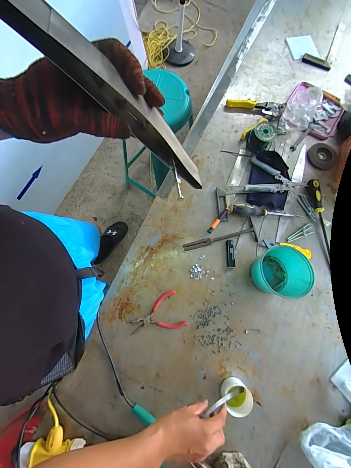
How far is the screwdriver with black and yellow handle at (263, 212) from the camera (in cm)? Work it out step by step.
Endpoints: (232, 213), (300, 215)
Actual size ≈ 20.5 cm
Size in pixels = sqrt((300 - 232)^2 + (215 - 213)^2) = 68 px
Focal length ≈ 220 px
Depth = focal length * actual size / size in pixels = 220 * 20.5 / 68 = 66.3 cm
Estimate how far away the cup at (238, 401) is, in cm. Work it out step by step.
Endpoints: (236, 377), (236, 418)
Actual size ≈ 9.9 cm
Size in pixels = 418 - 377 = 41 px
Depth = focal length * actual size / size in pixels = 220 * 9.9 / 41 = 53.1 cm
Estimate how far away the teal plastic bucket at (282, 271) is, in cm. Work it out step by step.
Endpoints: (250, 272), (314, 272)
Actual size ≈ 17.2 cm
Size in pixels = 314 - 250 = 64 px
Depth = focal length * actual size / size in pixels = 220 * 17.2 / 64 = 59.1 cm
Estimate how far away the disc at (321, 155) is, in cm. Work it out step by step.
Endpoints: (306, 156), (336, 156)
Actual size ≈ 10.2 cm
Size in pixels = 336 - 306 = 30 px
Depth = focal length * actual size / size in pixels = 220 * 10.2 / 30 = 74.8 cm
